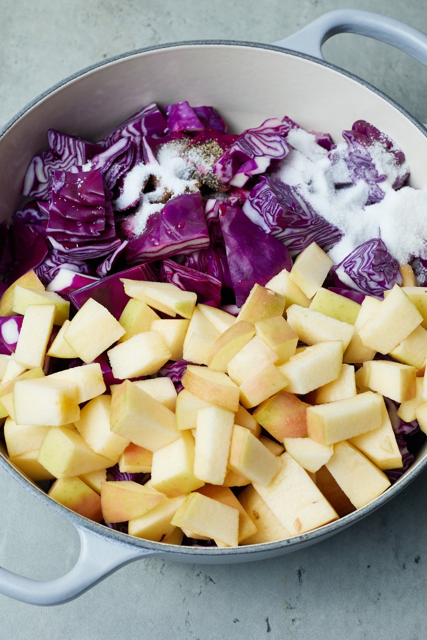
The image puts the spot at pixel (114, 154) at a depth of 48.3 cm.
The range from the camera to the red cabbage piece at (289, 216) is 45.9 cm.
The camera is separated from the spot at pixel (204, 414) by 39.6 cm.
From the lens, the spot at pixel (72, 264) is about 47.3 cm away.
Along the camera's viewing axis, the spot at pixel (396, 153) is 48.4 cm out.
